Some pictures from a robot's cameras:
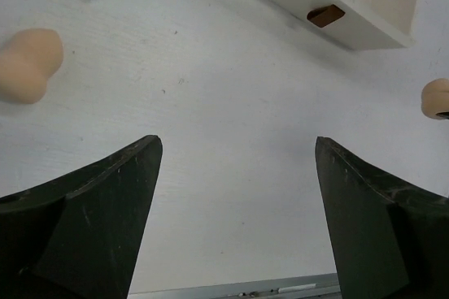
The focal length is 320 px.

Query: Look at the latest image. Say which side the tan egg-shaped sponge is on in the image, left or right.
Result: left
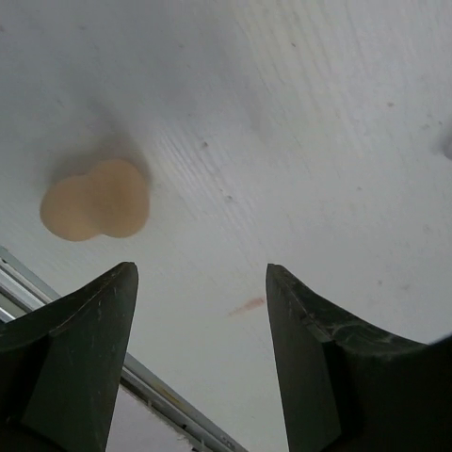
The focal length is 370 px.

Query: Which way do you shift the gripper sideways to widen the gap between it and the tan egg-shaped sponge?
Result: right
